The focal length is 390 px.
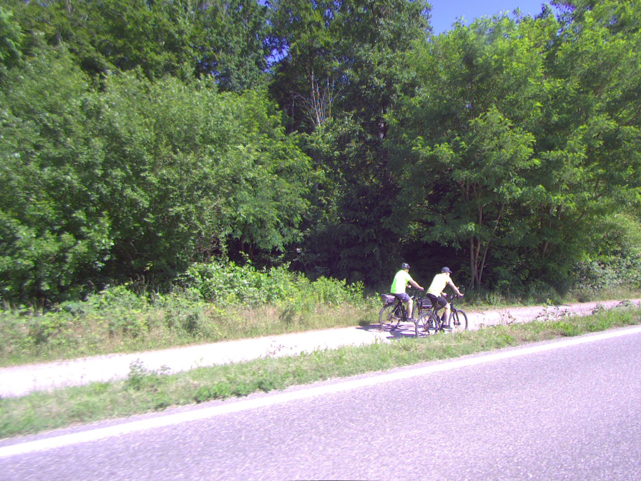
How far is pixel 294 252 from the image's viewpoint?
2064cm

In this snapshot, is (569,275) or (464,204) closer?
(464,204)

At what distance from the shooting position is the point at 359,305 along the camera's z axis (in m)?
12.7

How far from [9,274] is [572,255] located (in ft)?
65.6

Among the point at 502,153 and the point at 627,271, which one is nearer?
the point at 502,153

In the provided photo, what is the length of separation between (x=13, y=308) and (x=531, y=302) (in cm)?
1639

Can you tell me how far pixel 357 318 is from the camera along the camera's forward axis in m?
11.5

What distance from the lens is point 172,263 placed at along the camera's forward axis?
12.9 meters

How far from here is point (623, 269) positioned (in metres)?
21.2

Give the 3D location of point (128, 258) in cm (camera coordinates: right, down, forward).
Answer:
(-587, 53, 1230)

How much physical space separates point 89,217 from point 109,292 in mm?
1914

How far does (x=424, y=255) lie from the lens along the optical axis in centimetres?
1940

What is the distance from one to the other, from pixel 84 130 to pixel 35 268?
3.69m

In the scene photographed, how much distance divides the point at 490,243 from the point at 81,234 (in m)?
15.0

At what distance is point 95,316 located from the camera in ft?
29.4

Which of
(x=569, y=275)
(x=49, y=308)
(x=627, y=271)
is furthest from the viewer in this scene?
(x=627, y=271)

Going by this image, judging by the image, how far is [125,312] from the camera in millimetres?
9130

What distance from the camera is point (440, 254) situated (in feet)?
64.7

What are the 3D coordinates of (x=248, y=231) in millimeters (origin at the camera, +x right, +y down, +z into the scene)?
(-3818, -442, 21217)

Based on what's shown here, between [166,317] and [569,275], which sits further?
[569,275]

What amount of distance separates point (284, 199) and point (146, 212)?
695 centimetres

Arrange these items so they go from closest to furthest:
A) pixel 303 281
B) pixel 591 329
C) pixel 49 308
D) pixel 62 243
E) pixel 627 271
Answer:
pixel 591 329, pixel 62 243, pixel 49 308, pixel 303 281, pixel 627 271

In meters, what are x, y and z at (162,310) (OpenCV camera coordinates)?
(-4.31, 1.83, 10.95)
